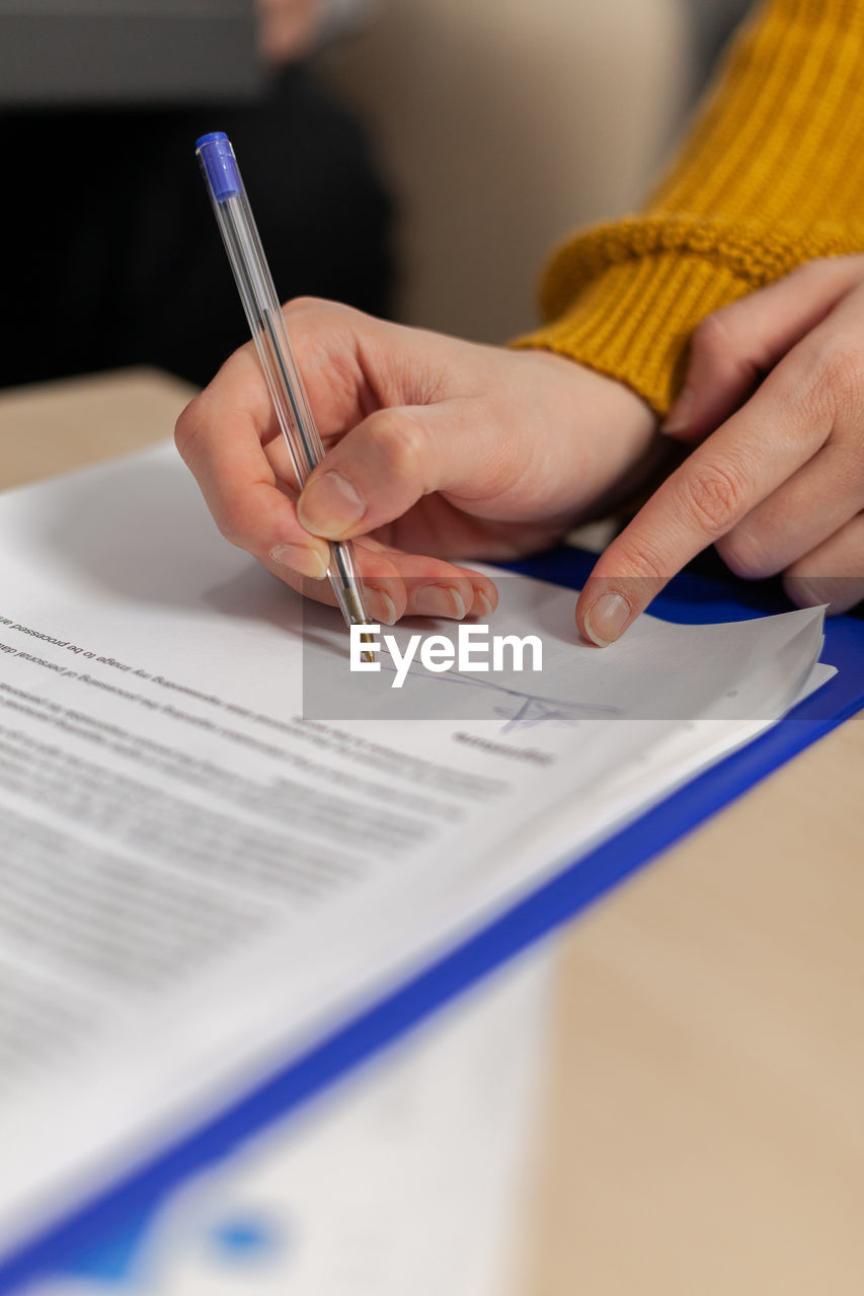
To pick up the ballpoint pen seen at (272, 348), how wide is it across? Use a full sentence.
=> To grasp the ballpoint pen seen at (272, 348), the gripper must open about 0.7 centimetres.
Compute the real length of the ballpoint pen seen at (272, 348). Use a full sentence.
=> From one end to the other, the ballpoint pen seen at (272, 348) is roughly 13.3 centimetres.
